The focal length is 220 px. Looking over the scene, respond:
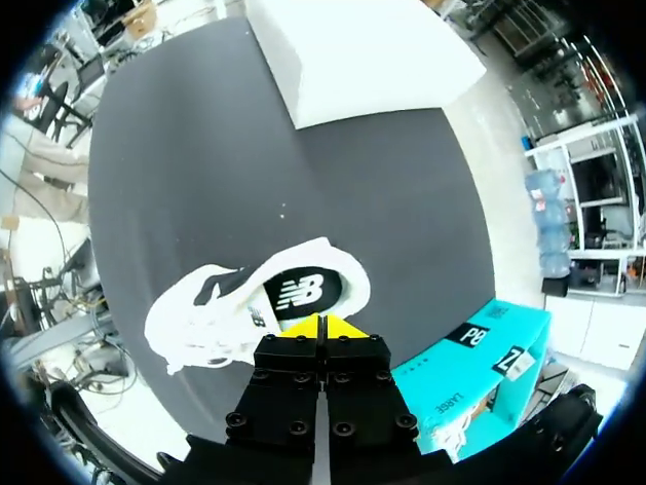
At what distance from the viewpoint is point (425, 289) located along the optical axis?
31.5 cm

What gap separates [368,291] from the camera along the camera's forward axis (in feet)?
0.582

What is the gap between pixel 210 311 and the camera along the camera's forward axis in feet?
0.617

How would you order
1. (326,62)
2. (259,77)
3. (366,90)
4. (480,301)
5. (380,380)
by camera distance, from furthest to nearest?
(480,301)
(259,77)
(366,90)
(326,62)
(380,380)

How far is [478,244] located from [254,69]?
51.4 centimetres

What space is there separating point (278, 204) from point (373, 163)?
0.150 m

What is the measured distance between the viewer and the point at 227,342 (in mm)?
184

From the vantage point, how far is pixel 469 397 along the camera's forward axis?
0.566ft

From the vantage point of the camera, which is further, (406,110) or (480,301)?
(480,301)

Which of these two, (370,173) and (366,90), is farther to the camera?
(370,173)

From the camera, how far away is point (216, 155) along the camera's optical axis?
0.856 ft

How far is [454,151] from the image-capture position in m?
0.331

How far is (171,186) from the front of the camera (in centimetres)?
24.8

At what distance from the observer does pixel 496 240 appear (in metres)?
0.349

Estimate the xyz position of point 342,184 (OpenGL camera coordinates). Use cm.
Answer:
(2.7, 8.0, -29.2)

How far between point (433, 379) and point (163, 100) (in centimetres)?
62.6

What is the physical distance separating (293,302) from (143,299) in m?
0.239

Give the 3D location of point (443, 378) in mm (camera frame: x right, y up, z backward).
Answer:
(171, -196, -231)

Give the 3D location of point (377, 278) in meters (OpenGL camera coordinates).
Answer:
(0.077, -0.052, -0.300)

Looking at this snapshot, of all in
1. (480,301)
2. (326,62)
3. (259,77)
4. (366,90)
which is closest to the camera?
(326,62)

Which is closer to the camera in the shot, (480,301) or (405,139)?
(405,139)

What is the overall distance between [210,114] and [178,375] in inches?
16.32

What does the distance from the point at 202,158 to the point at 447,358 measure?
0.475 metres
